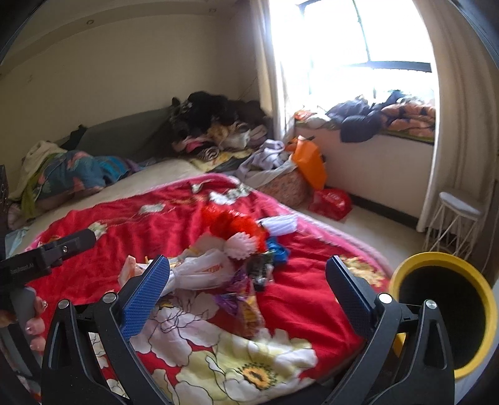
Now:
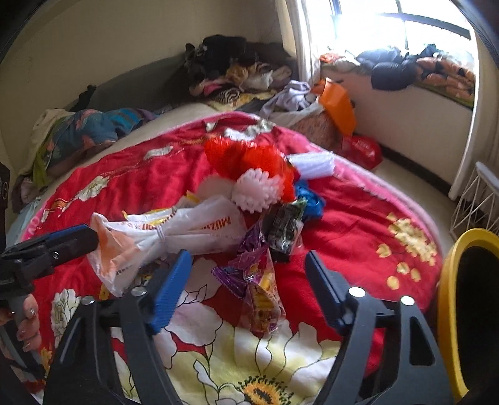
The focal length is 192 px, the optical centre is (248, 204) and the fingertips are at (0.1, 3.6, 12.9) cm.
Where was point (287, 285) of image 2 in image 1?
[264, 305]
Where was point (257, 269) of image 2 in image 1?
[245, 292]
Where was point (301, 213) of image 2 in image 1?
[271, 259]
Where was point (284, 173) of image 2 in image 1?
[259, 234]
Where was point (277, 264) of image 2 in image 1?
[257, 293]
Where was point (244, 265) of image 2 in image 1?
[237, 289]
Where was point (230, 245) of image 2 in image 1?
[223, 282]
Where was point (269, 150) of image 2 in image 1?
[249, 219]
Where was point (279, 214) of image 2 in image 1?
[256, 260]
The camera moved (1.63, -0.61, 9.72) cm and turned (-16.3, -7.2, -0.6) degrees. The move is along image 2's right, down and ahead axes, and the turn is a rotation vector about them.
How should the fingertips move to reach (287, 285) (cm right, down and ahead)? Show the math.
Same point in image 1: (264, 305)
Lens distortion: too large to triangulate
Estimated depth ≈ 15.9 cm
Right of the camera ≈ 3.5 cm
Down from the camera ≈ 7.2 cm
From the fingertips = (right, down, depth) − fingertips = (3.5, 7.2, 15.9) − (0.1, 3.6, 12.9) = (3.4, 3.6, 3.0) cm
Between the fingers? no
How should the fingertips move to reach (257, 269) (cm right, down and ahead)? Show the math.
Same point in image 1: (245, 292)
Lens distortion: too large to triangulate
Estimated depth ≈ 13.6 cm
Right of the camera ≈ 0.7 cm
Down from the camera ≈ 4.8 cm
From the fingertips = (right, down, depth) − fingertips = (0.7, 4.8, 13.6) − (0.1, 3.6, 12.9) = (0.6, 1.2, 0.7) cm
Between the fingers? maybe
